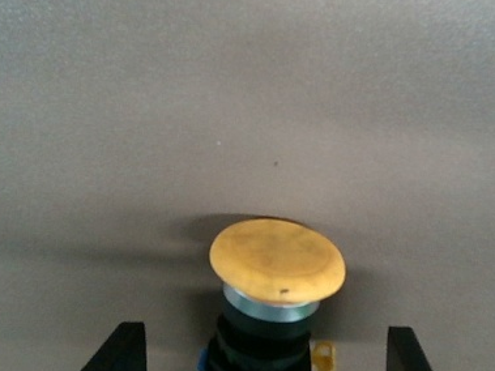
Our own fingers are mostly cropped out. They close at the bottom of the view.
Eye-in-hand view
Q: What planar move lines the claw up with the button at (269, 354), no forward motion in m? Format: JSON Use signs: + is left and up.
A: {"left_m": -0.002, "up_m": 0.012}
